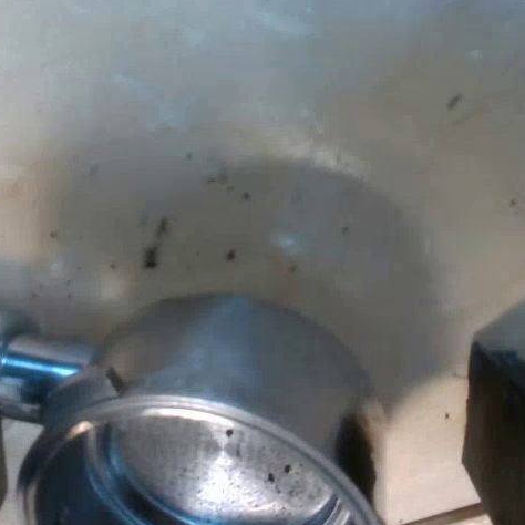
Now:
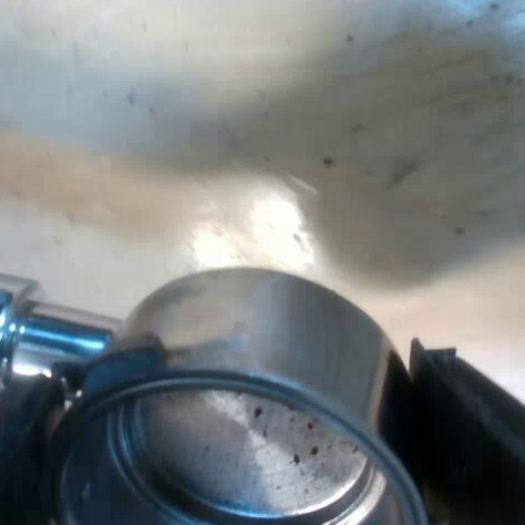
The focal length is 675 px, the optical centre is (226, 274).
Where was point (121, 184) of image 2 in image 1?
[16, 137]
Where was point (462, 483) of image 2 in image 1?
on the gripper
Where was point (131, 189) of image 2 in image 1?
[33, 141]
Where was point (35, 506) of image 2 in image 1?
on the gripper
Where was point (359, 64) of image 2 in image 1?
out of view
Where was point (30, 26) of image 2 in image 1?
out of view
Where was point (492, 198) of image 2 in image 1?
out of view
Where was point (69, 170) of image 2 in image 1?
out of view
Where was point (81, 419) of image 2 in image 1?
on the gripper
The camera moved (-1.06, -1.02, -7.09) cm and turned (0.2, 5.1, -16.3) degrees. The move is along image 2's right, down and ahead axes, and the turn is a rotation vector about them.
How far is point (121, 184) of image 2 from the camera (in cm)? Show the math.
In image 1: (16, 137)
Lens distortion: small
Without the rotation = (16, 137) rotated by (-0.2, -5.1, 16.3) degrees = (-2, 72)
Parallax in x = -2 - 121 = -123 px
Pixels from centre = -2 - 226 = -228 px
Depth = (focal length · move right - pixels from centre · move ahead) / parallax = (675 · (-1.06) - (-228) · (-7.09)) / (-123) = (-715.5 - 1616.52) / (-123) = -2332.02 / (-123) = 19.0 cm
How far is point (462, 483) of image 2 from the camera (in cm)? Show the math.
In image 1: it moves with the camera, so can't triangulate
Depth ≈ 9.5 cm
